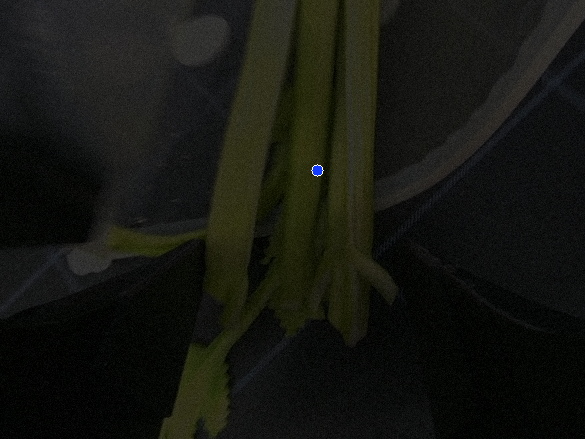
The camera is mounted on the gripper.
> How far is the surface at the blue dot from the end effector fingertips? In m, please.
About 0.033 metres
